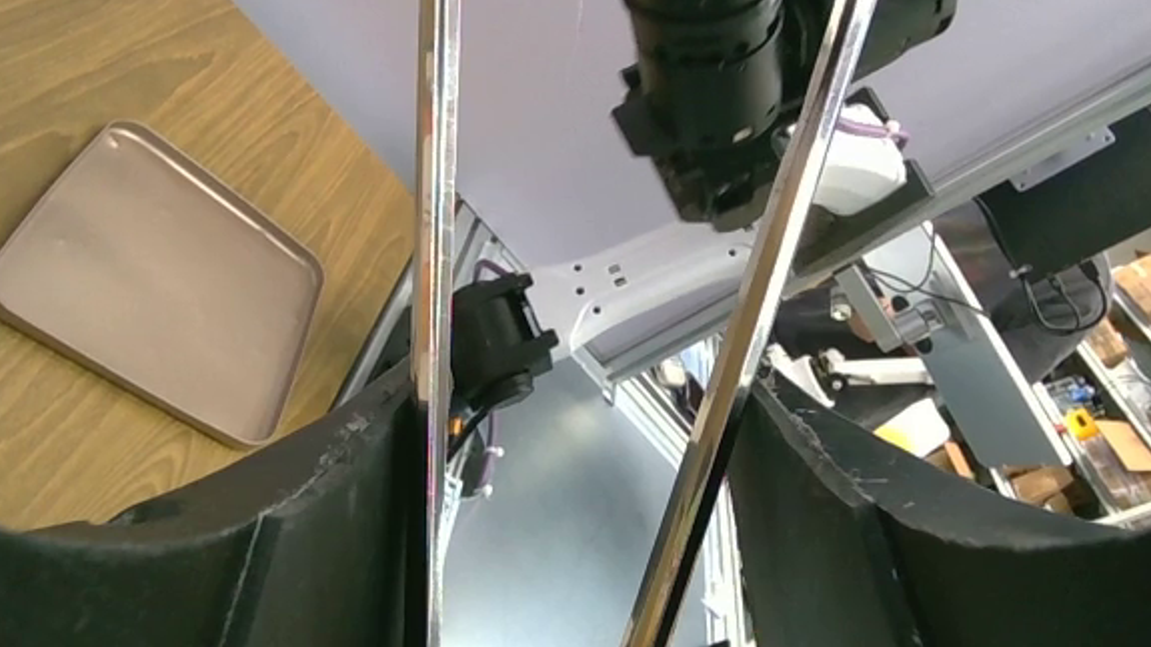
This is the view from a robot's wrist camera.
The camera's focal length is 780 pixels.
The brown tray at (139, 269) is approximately 189 millimetres in width.
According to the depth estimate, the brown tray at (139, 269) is 496 millimetres from the camera.
